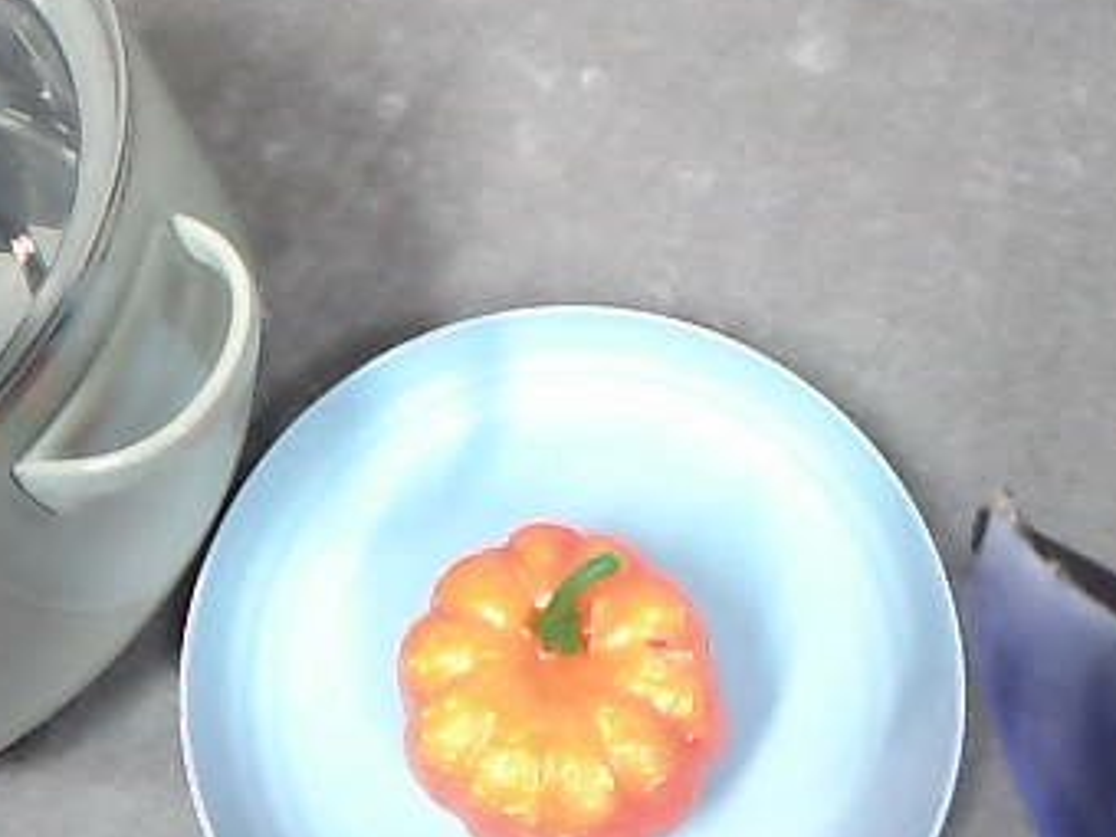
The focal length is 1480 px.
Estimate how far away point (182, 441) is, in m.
0.322
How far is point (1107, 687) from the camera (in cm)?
10.7
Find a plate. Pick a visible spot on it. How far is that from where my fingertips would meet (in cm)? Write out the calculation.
Where the fingertips would meet: pixel (455, 547), depth ≈ 13.4 cm
Plate: pixel (795, 562), depth ≈ 40.4 cm
Forward = object depth - fingertip depth = 40.4 - 13.4 = 27.0 cm
Right of the fingertips ≈ 9.3 cm
Down from the fingertips ≈ 5.6 cm
Total distance = sqrt(forward^2 + right^2 + down^2) = sqrt(27.0^2 + 9.3^2 + 5.6^2) = 29.1 cm
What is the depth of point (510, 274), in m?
0.470
